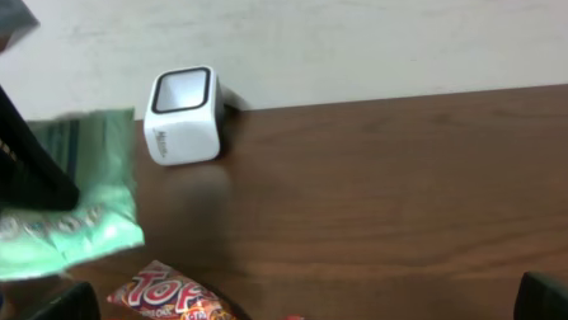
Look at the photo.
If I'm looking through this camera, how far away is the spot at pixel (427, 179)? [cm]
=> It's 39.5 centimetres away.
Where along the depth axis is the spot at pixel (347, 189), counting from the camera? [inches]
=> Maybe 15.9 inches.
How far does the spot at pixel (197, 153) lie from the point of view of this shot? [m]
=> It's roughly 0.491 metres from the lens.
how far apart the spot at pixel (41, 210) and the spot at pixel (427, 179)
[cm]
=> Best guess: 31.9 centimetres.
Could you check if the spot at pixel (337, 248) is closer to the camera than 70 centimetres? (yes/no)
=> Yes
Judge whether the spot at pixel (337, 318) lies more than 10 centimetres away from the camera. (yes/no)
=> Yes
